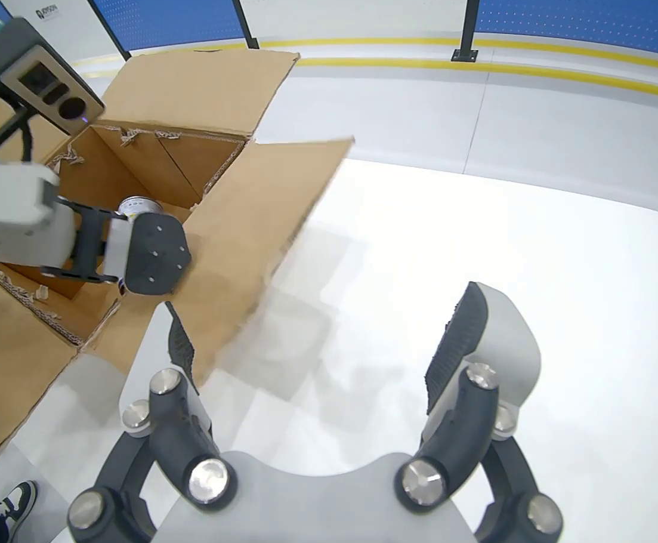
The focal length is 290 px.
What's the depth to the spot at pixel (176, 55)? 0.376 meters
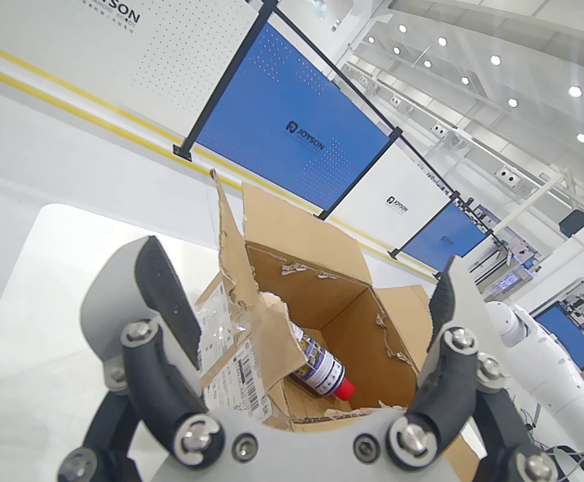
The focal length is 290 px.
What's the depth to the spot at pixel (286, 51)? 1.895 meters
